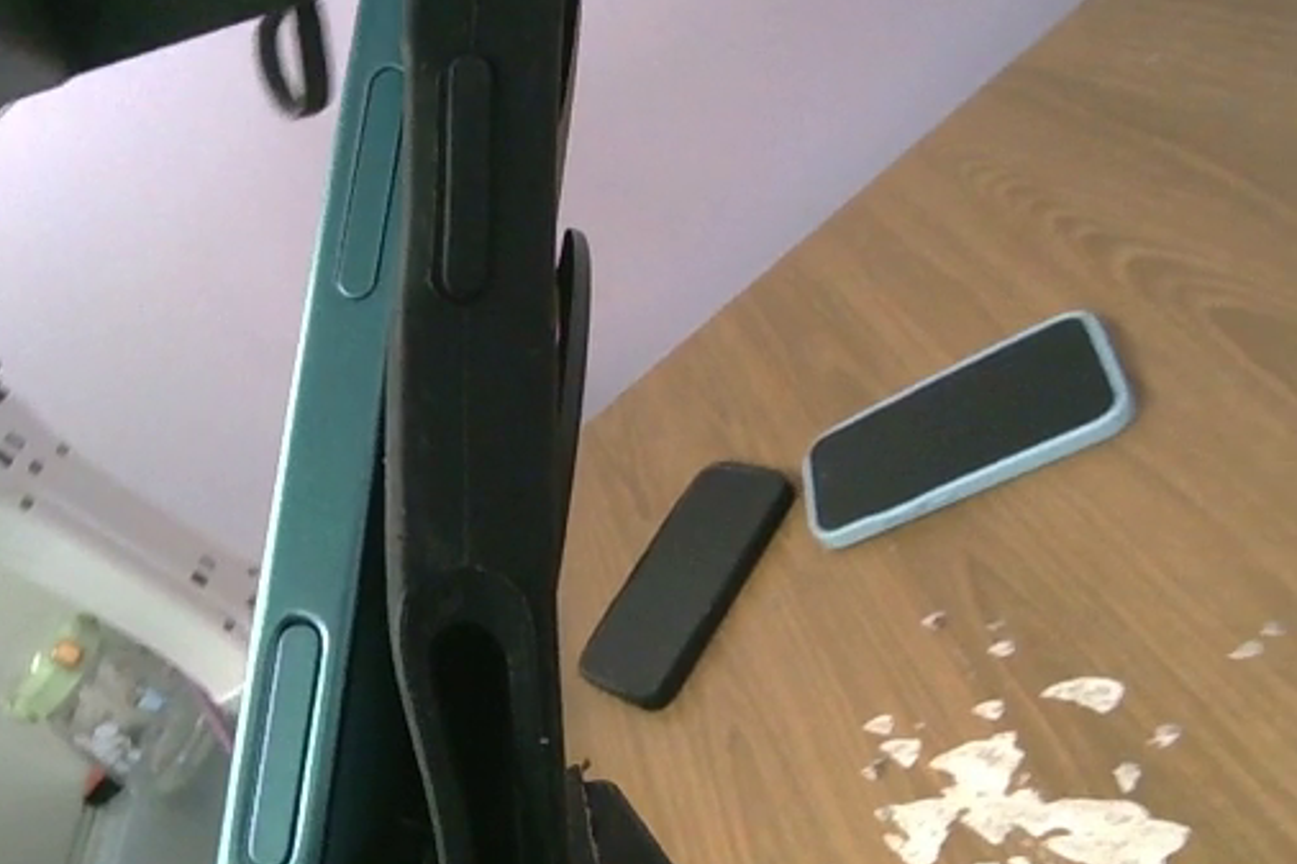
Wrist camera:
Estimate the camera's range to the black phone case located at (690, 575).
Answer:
553 millimetres
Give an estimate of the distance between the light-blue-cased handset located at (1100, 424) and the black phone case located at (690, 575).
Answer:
214 millimetres
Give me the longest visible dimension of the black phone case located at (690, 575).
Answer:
150 millimetres
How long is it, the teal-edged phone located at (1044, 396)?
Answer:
153 millimetres
